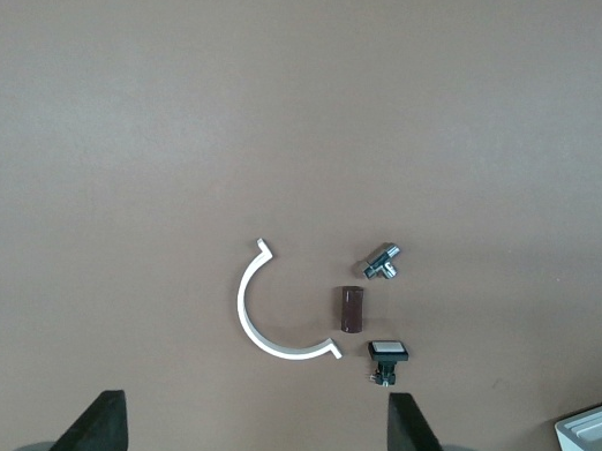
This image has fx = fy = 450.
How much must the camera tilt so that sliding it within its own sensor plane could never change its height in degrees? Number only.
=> 7
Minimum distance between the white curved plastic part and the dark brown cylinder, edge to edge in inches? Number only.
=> 0.8
